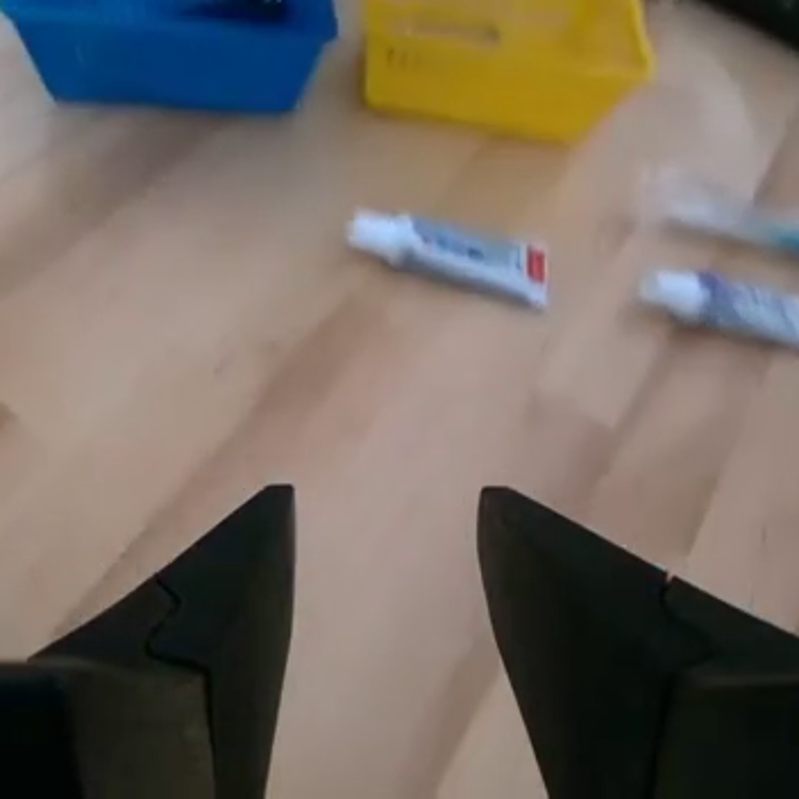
Would shifting the yellow bin near (511, 57) to the right be the way to align it with the stationary gripper?
Options: Yes | No
Answer: No
Retreating from the yellow bin near (511, 57): gripper down or up in the image?
Options: up | down
Answer: down
If the gripper moves 200 mm forward, will its fingertips overshoot the yellow bin near (511, 57)?
Options: No | Yes
Answer: No
